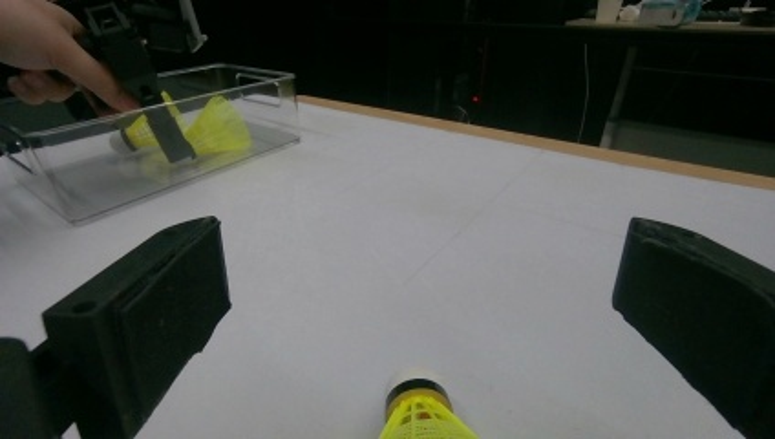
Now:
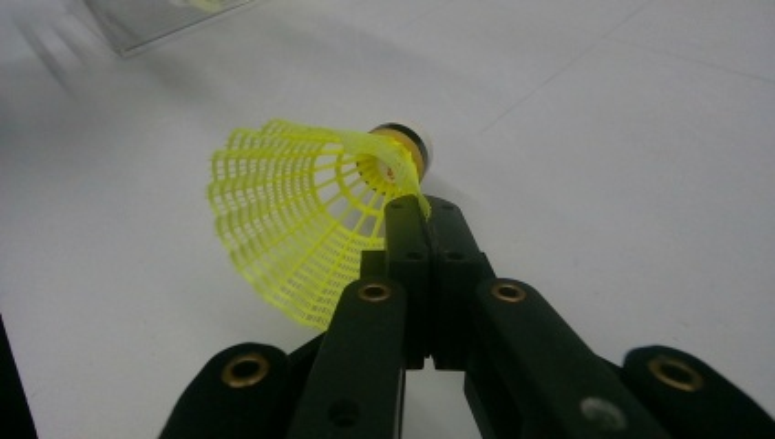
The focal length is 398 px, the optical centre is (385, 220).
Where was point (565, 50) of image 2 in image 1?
[463, 212]
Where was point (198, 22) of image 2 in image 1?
[151, 193]
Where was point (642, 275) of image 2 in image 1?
[541, 392]
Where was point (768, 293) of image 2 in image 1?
[629, 396]
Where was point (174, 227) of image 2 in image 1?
hidden
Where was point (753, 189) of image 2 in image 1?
[607, 314]
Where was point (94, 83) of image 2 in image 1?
[42, 251]
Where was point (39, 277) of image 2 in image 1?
out of view
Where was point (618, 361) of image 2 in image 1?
out of view
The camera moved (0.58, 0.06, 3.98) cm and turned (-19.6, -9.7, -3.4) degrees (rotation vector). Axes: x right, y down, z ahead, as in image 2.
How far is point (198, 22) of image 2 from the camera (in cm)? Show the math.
Same point in image 1: (151, 193)
Lens distortion: small
Corrected for the turn = (151, 193) rotated by (19.6, 9.7, 3.4) degrees = (225, 43)
Parallax in x = 225 - 198 = 27 px
Pixels from centre = 225 - 385 = -160 px
Depth = (focal length · move right - pixels from centre · move ahead) / parallax = (398 · 0.58 - (-160) · 3.98) / 27 = (230.84 - (-636.8)) / 27 = 867.64 / 27 = 32.1 cm
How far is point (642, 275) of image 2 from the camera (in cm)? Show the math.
Same point in image 1: (541, 392)
Lens distortion: small
Corrected for the turn = (541, 392) rotated by (19.6, 9.7, 3.4) degrees = (600, 264)
Parallax in x = 600 - 642 = -42 px
Pixels from centre = 600 - 385 = 215 px
Depth = (focal length · move right - pixels from centre · move ahead) / parallax = (398 · 0.58 - 215 · 3.98) / (-42) = (230.84 - 855.7) / (-42) = -624.86 / (-42) = 14.9 cm
